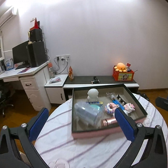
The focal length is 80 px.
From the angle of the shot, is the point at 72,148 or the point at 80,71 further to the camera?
the point at 80,71

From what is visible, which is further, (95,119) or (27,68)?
(27,68)

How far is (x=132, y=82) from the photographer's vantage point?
1143mm

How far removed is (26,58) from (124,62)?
5.658 ft

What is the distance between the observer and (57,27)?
0.995m

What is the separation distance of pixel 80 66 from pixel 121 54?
761mm

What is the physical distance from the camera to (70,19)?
932 mm

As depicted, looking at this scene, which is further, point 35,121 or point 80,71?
point 80,71

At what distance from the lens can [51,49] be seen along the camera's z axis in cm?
118.2

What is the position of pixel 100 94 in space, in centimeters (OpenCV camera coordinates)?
(8.5, 5.4, 41.2)

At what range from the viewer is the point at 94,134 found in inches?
8.14

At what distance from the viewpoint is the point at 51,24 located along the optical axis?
965mm

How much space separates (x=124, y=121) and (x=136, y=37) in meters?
1.539

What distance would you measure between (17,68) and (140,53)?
2369 mm

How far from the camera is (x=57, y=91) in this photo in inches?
44.54

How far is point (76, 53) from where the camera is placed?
4.001ft

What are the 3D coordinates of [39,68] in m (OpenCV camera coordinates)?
(-0.610, -0.218, 0.974)
